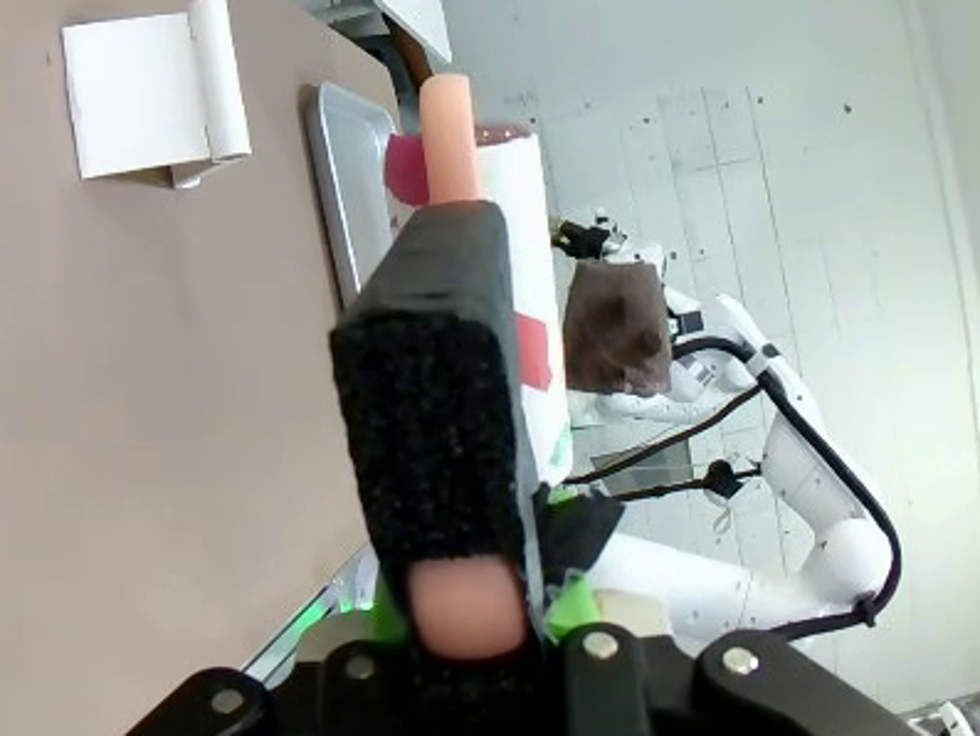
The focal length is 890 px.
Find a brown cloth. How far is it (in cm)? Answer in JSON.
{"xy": [613, 332], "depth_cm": 99.7}
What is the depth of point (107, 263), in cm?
53.3
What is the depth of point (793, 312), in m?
3.901
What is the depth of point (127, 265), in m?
0.554
